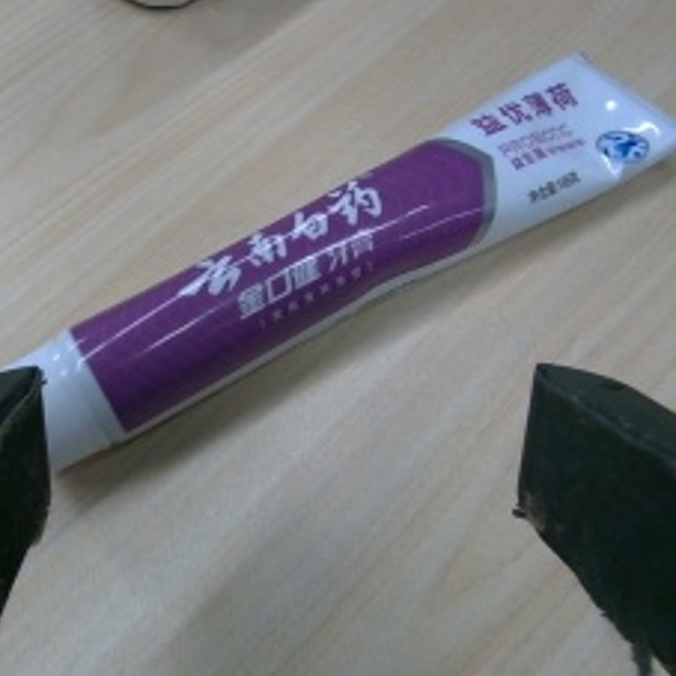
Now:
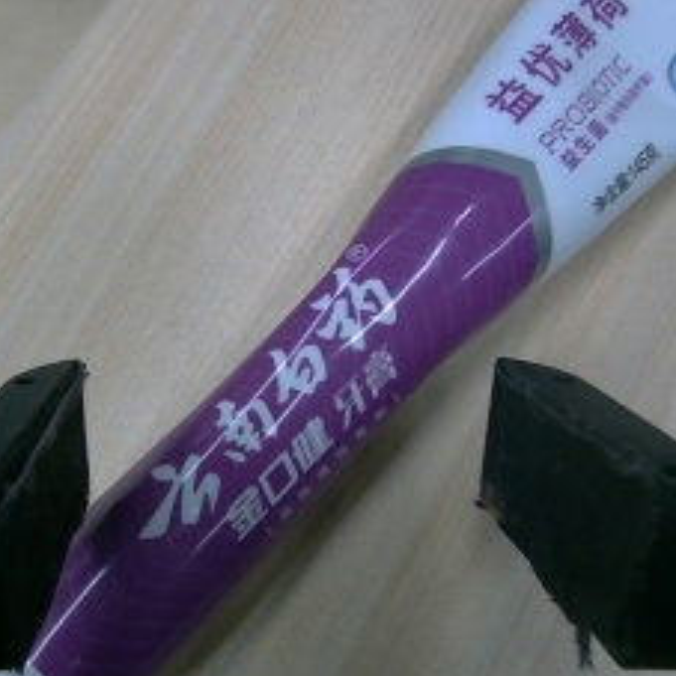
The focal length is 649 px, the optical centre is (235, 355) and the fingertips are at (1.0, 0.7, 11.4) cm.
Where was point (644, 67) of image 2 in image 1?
[581, 135]
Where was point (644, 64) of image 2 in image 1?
[581, 134]
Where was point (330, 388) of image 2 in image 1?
[327, 241]
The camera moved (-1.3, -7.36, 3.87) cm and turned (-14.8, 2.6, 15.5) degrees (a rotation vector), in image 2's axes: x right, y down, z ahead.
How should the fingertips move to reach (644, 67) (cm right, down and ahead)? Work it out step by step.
In image 1: (581, 135)
Lens distortion: small
Corrected for the turn = (581, 135) rotated by (14.8, -2.6, -15.5) degrees = (490, -163)
Shift in y = -163 − 67 = -230 px
Pixels from centre = -163 − 355 = -518 px
Depth = (focal length × move down − pixels from centre × move ahead) ÷ shift = (649 × (-7.36) − (-518) × 3.87) ÷ (-230) = (-4776.64 − (-2004.66)) ÷ (-230) = -2771.98 ÷ (-230) = 12.1 cm
Right of the camera = (x − centre x) × depth ÷ focal length = (644 − 235) × 12.1 ÷ 649 = 7.6 cm
Down from the camera = (y − centre y) × depth ÷ focal length = (67 − 355) × 12.1 ÷ 649 = -5.4 cm
Offset = (right, down, depth) − fingertips = (7.6, -5.4, 12.1) − (1.0, 0.7, 11.4) = (6.6, -6.1, 0.7) cm
Between the fingers? no
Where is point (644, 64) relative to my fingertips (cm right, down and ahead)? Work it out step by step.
In image 1: (581, 134)
Lens distortion: small
Corrected for the turn = (581, 134) rotated by (14.8, -2.6, -15.5) degrees = (490, -165)
Shift in y = -165 − 64 = -229 px
Pixels from centre = -165 − 355 = -520 px
Depth = (focal length × move down − pixels from centre × move ahead) ÷ shift = (649 × (-7.36) − (-520) × 3.87) ÷ (-229) = (-4776.64 − (-2012.4)) ÷ (-229) = -2764.24 ÷ (-229) = 12.1 cm
Right of the camera = (x − centre x) × depth ÷ focal length = (644 − 235) × 12.1 ÷ 649 = 7.6 cm
Down from the camera = (y − centre y) × depth ÷ focal length = (64 − 355) × 12.1 ÷ 649 = -5.4 cm
Offset = (right, down, depth) − fingertips = (7.6, -5.4, 12.1) − (1.0, 0.7, 11.4) = (6.6, -6.1, 0.7) cm
Between the fingers? no
